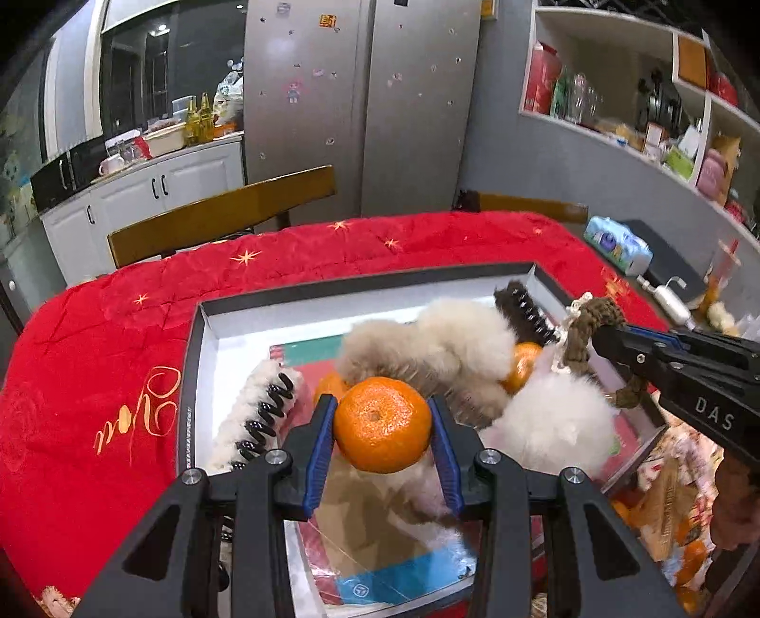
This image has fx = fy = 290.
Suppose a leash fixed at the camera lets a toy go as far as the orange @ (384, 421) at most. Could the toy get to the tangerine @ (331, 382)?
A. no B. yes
A. no
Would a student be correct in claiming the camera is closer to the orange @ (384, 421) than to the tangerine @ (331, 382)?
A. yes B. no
A. yes
